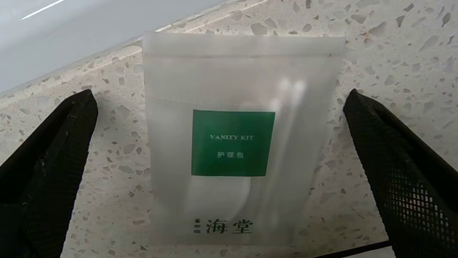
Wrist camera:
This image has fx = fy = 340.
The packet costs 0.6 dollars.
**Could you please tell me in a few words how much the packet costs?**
0.6 dollars

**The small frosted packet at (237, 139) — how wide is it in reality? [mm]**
I'd say 67 millimetres.

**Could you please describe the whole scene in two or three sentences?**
A frosted, translucent packet with a green label reading "VANITY KIT" lies on a pale speckled surface. Dark gripper fingers with a mesh-like texture appear on the left and right sides. A smooth, pale object or edge is visible in the upper left corner.

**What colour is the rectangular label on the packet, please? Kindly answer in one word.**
Green

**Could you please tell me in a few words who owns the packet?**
I can't tell from the photo.

